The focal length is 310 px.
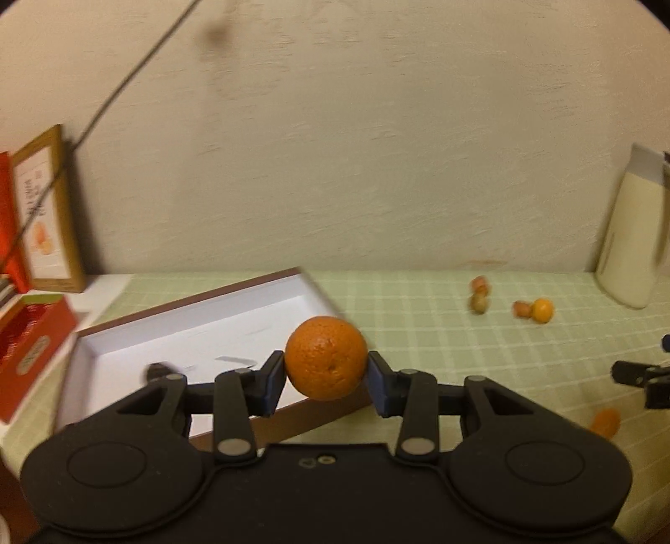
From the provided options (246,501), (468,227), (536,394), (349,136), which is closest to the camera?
(246,501)

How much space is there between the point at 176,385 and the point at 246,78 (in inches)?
17.44

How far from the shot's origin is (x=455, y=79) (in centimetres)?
34.7

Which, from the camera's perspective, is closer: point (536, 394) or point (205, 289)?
point (536, 394)

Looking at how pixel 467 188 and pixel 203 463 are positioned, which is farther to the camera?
pixel 467 188

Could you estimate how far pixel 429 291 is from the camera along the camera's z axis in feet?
1.418

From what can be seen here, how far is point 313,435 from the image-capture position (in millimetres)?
252

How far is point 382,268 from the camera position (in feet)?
1.683

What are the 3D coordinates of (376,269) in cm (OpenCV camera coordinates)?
(7.8, -2.4, 51.5)

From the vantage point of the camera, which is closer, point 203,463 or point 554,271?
point 203,463

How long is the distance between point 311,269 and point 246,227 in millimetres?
130

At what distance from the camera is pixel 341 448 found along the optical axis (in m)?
0.062

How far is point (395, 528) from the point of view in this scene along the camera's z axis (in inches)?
1.55

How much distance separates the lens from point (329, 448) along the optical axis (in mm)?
62

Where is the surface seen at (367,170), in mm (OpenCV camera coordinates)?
(56, -167, 434)

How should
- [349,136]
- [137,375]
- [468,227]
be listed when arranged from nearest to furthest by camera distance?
[137,375]
[349,136]
[468,227]

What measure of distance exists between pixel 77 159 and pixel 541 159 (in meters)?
0.849

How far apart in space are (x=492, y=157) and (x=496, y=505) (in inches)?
18.90

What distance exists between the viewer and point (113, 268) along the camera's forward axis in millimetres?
563

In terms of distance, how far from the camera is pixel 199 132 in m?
0.418

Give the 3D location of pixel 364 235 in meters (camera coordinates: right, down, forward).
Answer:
(0.056, -0.076, 0.488)

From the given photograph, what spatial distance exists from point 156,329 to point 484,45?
60.7 cm

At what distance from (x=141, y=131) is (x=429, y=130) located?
46.5 centimetres
